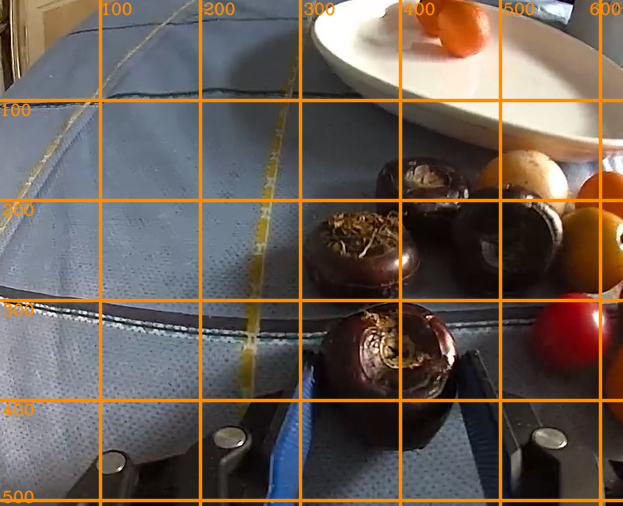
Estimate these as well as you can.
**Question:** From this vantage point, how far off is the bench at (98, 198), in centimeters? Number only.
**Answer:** 19.2

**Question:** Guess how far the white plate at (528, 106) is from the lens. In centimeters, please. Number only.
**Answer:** 24.2

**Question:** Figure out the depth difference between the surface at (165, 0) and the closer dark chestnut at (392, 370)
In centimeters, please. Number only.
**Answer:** 32.8

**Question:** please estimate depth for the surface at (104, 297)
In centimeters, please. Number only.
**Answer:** 15.4

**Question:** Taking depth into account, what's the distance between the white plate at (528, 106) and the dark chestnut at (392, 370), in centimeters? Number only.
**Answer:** 22.9

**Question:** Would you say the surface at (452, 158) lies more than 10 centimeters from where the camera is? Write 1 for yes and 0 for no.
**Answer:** 1

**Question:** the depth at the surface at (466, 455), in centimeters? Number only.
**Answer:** 11.0

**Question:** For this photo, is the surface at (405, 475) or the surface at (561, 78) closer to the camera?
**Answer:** surface at (405, 475)

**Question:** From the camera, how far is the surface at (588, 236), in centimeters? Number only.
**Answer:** 13.0

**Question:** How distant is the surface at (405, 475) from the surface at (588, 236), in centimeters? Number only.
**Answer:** 11.1

